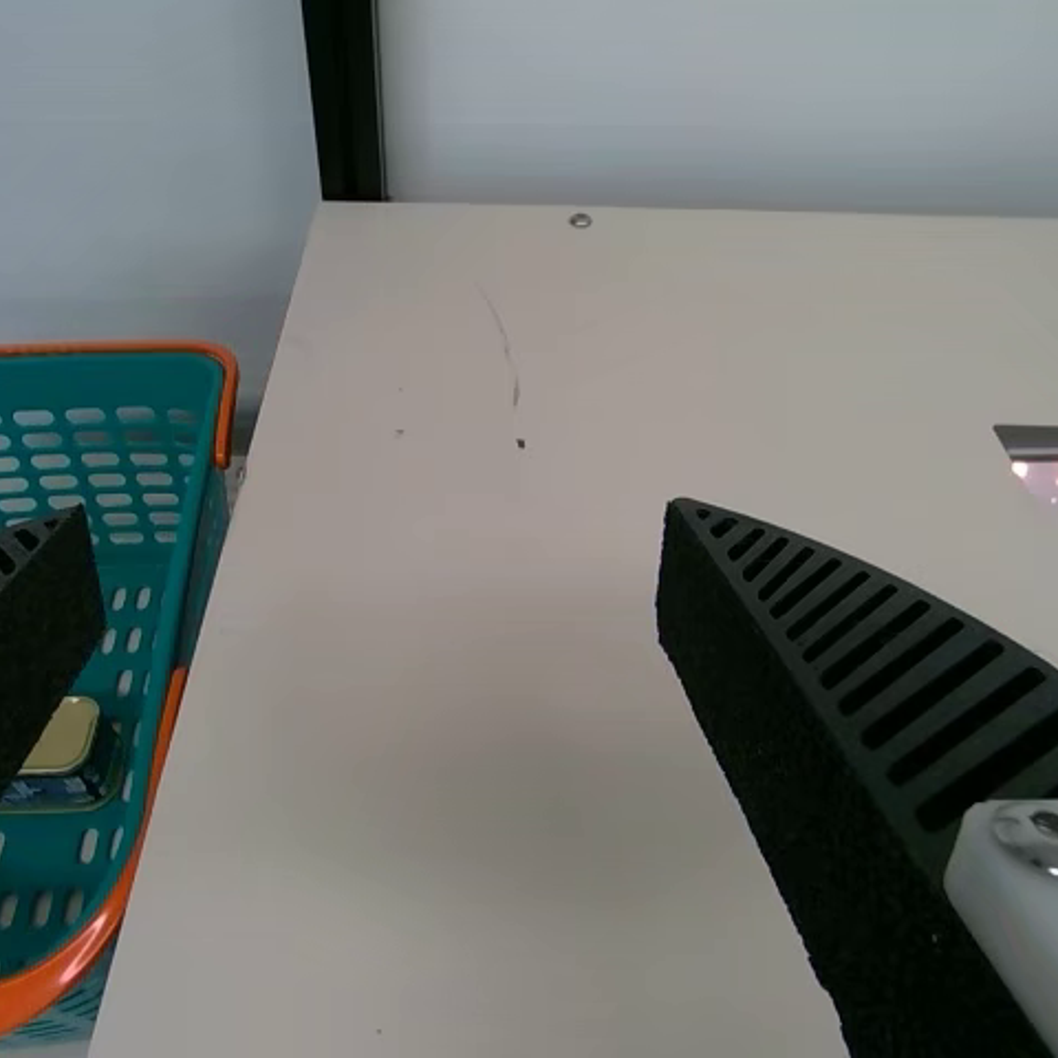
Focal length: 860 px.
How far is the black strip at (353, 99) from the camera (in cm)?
53.2
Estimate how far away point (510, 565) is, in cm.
36.6
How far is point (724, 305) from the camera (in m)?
0.485
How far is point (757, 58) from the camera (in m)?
0.529
